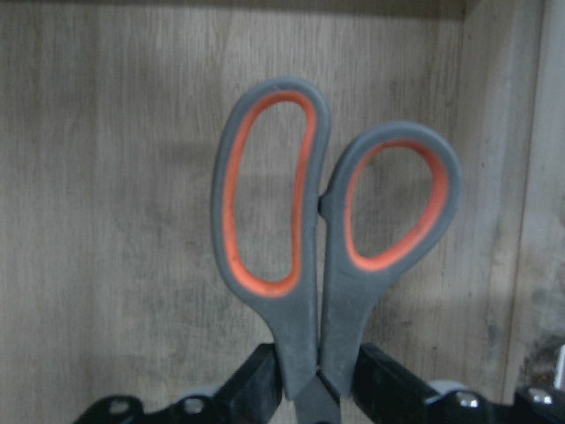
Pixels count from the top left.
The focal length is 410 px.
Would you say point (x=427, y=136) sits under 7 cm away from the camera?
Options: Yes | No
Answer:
No
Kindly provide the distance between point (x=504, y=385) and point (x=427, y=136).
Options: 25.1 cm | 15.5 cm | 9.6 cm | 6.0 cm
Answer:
9.6 cm
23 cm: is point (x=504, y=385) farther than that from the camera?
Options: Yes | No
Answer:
No
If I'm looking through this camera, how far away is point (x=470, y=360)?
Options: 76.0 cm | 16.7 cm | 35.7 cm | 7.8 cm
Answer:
16.7 cm
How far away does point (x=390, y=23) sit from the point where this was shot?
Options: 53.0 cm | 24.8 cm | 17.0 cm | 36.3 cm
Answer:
17.0 cm
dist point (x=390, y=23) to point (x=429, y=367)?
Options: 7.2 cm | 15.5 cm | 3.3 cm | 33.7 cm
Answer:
15.5 cm
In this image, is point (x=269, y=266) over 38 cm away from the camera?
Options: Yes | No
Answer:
No
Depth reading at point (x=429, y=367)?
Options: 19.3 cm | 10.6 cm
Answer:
19.3 cm
